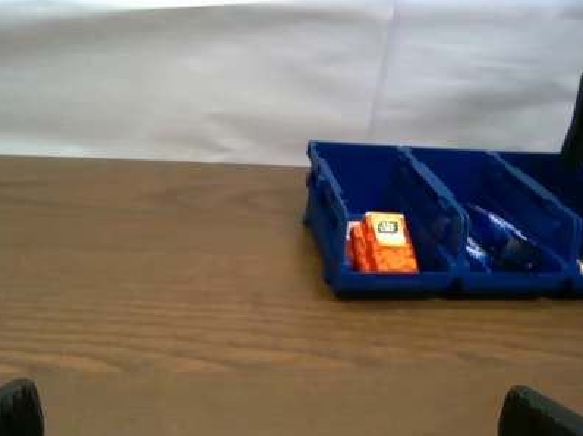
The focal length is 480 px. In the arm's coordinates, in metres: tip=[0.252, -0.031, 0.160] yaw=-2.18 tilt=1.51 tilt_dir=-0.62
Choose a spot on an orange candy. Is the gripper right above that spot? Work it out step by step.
Orange candy: pixel (384, 243)
Going straight down, the gripper lands: below the picture
Error right in the picture ≈ 0.097 m
Error up in the picture ≈ 0.281 m
Picture right, in the arm's axes = (cos(yaw), sin(yaw)) = (cos(-2.18), sin(-2.18)) = (-0.572, -0.820)
Picture up, in the arm's axes = (-sin(yaw), cos(yaw)) = (0.820, -0.572)
Move = error right · picture right + error up · picture up = 0.097 · (-0.572, -0.820) + 0.281 · (0.820, -0.572) = (0.175, -0.240) m
New position = tip + move = (0.252, -0.031) + (0.175, -0.240) = (0.427, -0.271) m
Distance to move = √(0.175² + (-0.240)²) = 0.297 m
Lined up (within 0.02 m)? 0.297 ≥ 0.02, so no
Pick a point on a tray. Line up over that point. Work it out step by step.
Tray: pixel (333, 214)
Going straight down, the gripper lands: below the picture
Error right in the picture ≈ 0.051 m
Error up in the picture ≈ 0.288 m
Picture right, in the arm's axes = (cos(yaw), sin(yaw)) = (cos(-2.18), sin(-2.18)) = (-0.572, -0.820)
Picture up, in the arm's axes = (-sin(yaw), cos(yaw)) = (0.820, -0.572)
Move = error right · picture right + error up · picture up = 0.051 · (-0.572, -0.820) + 0.288 · (0.820, -0.572) = (0.207, -0.207) m
New position = tip + move = (0.252, -0.031) + (0.207, -0.207) = (0.459, -0.238) m
Distance to move = √(0.207² + (-0.207)²) = 0.293 m
Lined up before moving (within 0.02 m)? 0.293 ≥ 0.02, so no
